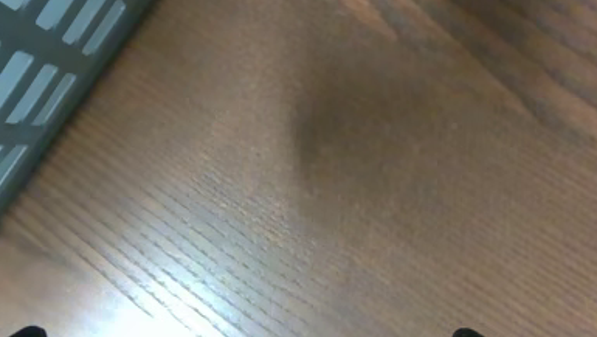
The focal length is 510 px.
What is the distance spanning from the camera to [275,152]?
0.834ft

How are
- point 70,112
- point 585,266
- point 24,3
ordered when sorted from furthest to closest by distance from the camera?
point 585,266
point 70,112
point 24,3

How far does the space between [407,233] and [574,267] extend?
8.0cm

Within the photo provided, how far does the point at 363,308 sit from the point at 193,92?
13.8 cm

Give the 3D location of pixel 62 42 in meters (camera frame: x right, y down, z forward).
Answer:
(-0.086, -0.046, 0.177)

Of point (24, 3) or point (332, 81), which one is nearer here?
point (24, 3)

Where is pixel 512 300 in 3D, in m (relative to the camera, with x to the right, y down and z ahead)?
(0.102, 0.064, 0.254)

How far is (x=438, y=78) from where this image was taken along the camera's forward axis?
0.258 metres

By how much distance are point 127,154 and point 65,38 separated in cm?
8.5

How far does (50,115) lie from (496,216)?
21.4 centimetres

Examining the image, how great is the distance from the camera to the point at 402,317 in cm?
25.2

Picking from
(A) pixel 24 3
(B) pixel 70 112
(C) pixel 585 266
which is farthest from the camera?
(C) pixel 585 266

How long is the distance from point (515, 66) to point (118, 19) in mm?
189

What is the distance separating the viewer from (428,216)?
25.5cm

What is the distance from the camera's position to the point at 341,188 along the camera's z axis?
0.254 meters

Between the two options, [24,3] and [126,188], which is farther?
[126,188]

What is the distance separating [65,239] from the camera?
25.0 centimetres

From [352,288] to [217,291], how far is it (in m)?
0.067

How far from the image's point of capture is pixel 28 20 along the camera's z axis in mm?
148

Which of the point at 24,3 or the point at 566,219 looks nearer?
the point at 24,3

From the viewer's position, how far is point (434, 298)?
25.3 cm

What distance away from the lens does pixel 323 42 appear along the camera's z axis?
0.257 metres

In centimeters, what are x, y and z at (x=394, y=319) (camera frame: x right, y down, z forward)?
(4.6, 7.4, 25.2)
